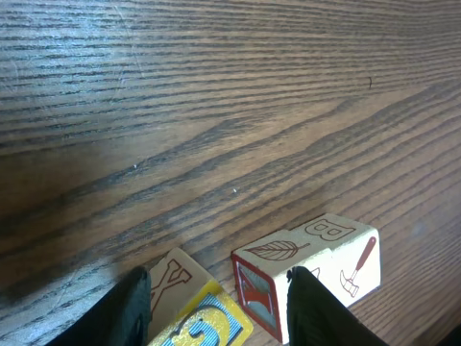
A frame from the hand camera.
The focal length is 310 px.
**how far sideways is the hammer block @ (330,245) from the tool tip**
0.049 m right.

**camera to the hammer block @ (330,245) distance pls**
Approx. 0.130 m.

